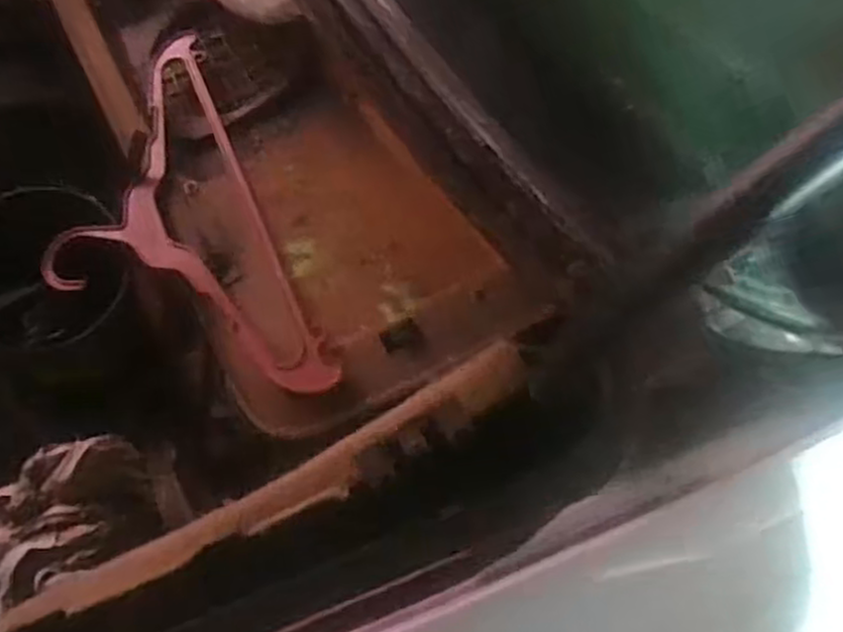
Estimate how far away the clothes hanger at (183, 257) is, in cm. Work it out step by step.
Endpoints: (175, 36), (330, 389)
Actual span ≈ 33.6 cm
Apparent span = √((330 - 175)² + (389 - 36)²) = 386 px
Focal length ≈ 780 px
Distance from the camera = focal length × actual span / apparent span = 780 × 33.6 / 386 = 67.9 cm
